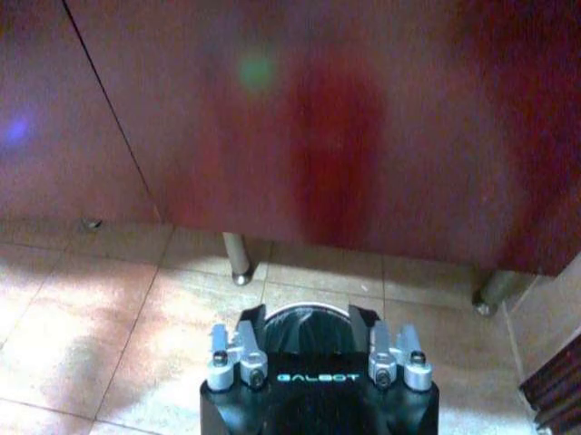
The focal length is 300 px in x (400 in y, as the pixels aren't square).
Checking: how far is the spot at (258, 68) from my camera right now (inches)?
Roughly 15.3in from the viewpoint.

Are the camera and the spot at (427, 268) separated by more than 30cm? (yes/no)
Yes

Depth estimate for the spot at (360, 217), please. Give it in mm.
I'd say 514mm.

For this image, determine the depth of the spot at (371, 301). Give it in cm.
71.1cm from the camera.

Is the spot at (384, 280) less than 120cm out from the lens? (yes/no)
Yes

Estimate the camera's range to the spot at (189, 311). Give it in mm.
It's roughly 721mm from the lens.

